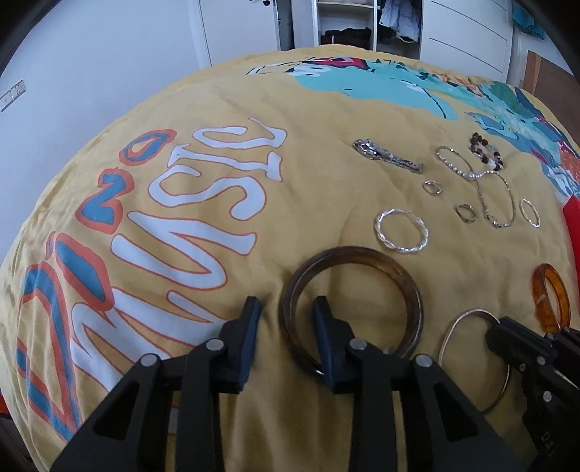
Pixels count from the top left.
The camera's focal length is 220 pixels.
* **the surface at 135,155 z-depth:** 21.9 cm.
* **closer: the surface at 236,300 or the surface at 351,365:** The surface at 351,365.
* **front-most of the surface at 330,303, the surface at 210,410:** The surface at 210,410.
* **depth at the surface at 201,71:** 61.7 cm.
